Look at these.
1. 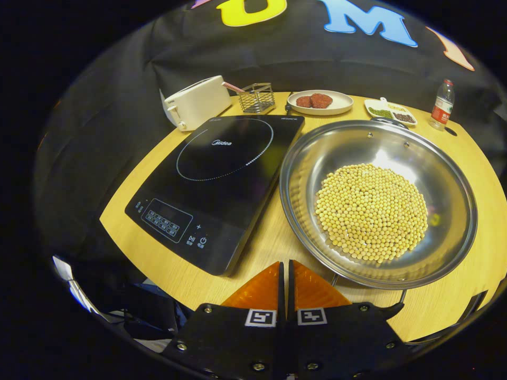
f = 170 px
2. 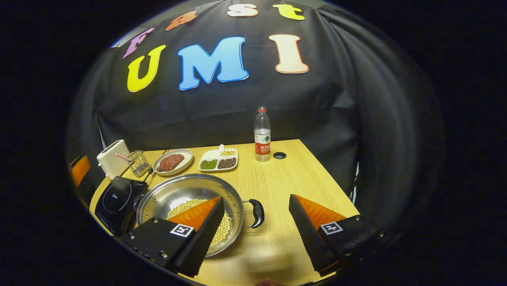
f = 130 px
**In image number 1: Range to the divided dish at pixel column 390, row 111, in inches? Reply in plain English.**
The divided dish at pixel column 390, row 111 lies at roughly 13.4 inches from the camera.

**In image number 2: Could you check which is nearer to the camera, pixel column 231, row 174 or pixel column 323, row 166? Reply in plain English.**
Comparing pixel column 231, row 174 with pixel column 323, row 166, the nearer to the camera is pixel column 231, row 174.

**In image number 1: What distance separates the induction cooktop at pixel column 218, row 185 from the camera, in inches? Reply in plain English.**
Relative to the camera, the induction cooktop at pixel column 218, row 185 sits at a depth of 10.1 inches.

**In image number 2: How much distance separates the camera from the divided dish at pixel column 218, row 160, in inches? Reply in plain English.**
In camera coordinates, the divided dish at pixel column 218, row 160 has a depth of 19.7 inches.

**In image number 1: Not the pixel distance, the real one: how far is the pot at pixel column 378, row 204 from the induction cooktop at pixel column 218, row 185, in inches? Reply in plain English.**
The real-world distance between the pot at pixel column 378, row 204 and the induction cooktop at pixel column 218, row 185 is approximately 9.5 inches.

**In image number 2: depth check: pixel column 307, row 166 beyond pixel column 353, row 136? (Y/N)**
N

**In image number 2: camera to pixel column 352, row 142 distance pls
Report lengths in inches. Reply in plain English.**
The distance between the lens and pixel column 352, row 142 is 21.2 inches.

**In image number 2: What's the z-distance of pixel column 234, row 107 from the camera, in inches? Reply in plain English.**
Pixel column 234, row 107 appears at a camera distance of 23.0 inches.

